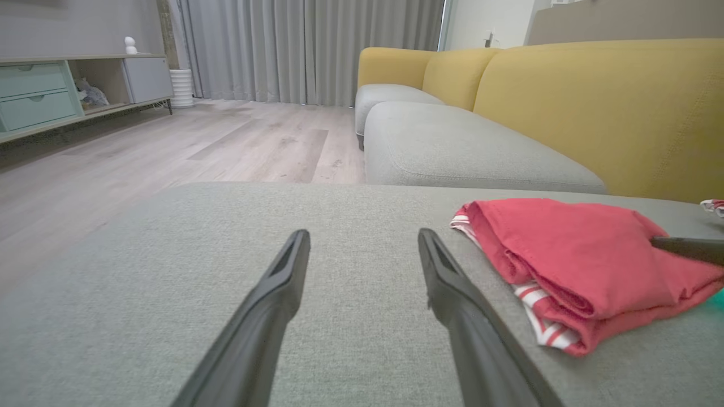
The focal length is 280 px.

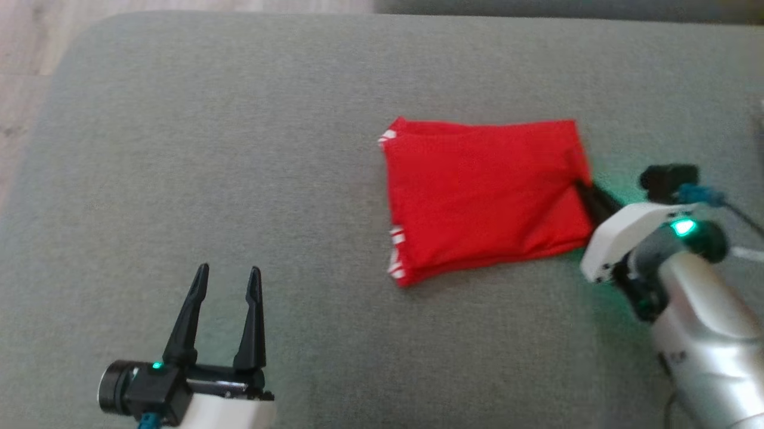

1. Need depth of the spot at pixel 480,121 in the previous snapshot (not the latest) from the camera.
I'd estimate 3.5 ft.
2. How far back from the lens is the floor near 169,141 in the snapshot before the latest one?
Roughly 5.8 ft from the viewpoint.
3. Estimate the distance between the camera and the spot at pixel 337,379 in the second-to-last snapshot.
Close to 0.5 ft.
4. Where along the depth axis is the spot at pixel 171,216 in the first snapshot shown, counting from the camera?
1.1 ft, roughly.
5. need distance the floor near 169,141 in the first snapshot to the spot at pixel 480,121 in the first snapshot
They're about 6.1 ft apart.
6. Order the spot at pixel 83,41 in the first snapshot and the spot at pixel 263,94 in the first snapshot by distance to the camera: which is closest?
I'd say the spot at pixel 83,41 in the first snapshot.
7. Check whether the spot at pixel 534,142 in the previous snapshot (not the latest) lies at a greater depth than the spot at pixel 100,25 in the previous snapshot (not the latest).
No.
